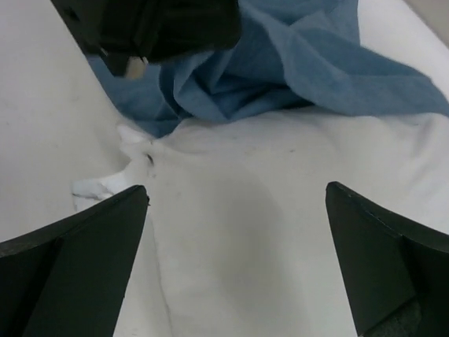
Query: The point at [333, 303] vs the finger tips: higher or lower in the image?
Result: Lower.
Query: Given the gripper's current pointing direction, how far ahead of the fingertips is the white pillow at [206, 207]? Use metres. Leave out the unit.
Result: 0.032
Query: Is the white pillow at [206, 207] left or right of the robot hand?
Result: left
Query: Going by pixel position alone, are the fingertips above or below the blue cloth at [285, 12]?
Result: Below.
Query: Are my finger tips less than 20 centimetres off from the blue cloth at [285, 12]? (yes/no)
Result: No.
